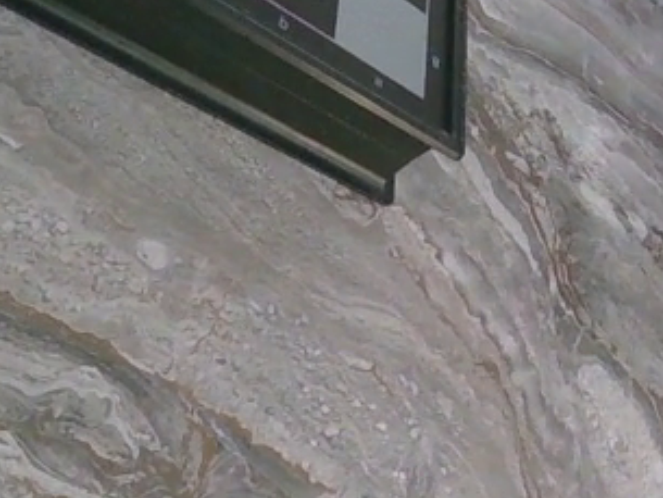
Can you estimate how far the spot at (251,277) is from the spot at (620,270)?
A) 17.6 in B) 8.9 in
B
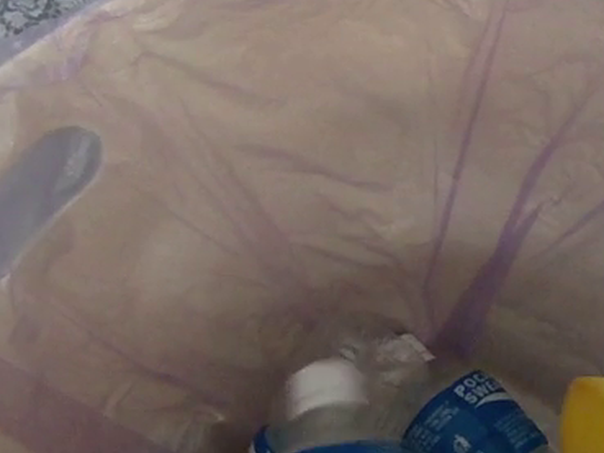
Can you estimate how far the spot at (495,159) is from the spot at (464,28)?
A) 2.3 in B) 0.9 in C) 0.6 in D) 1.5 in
A
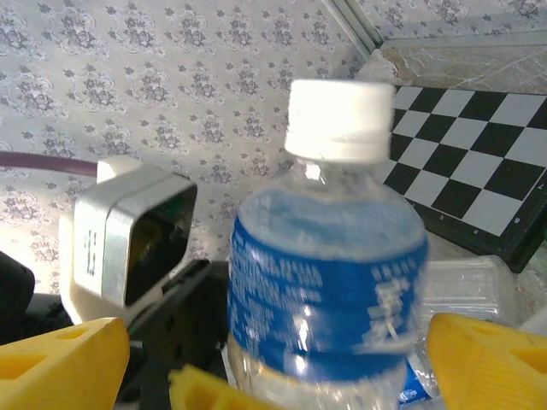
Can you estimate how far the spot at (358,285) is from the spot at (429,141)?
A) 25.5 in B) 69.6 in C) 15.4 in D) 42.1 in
C
